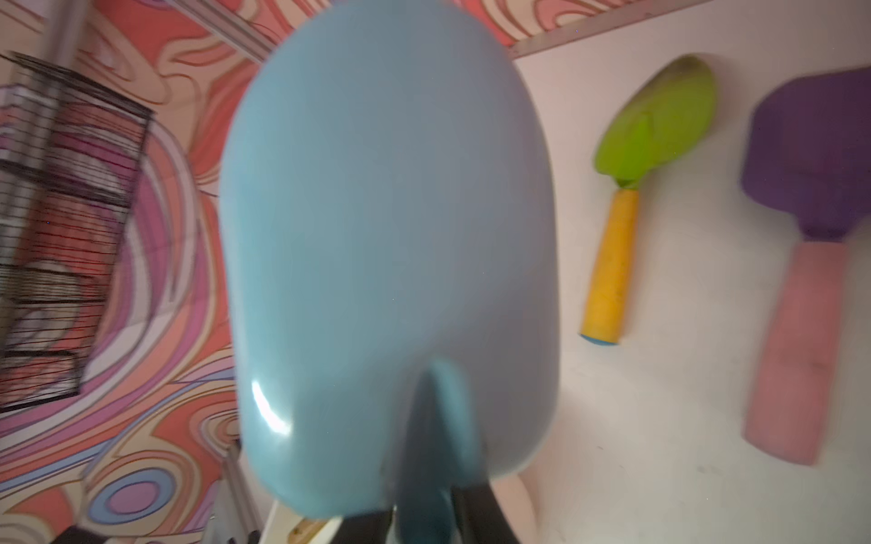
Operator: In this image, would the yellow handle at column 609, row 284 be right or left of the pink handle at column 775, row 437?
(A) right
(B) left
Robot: (B) left
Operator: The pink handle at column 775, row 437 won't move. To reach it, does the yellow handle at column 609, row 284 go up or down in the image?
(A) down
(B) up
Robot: (A) down
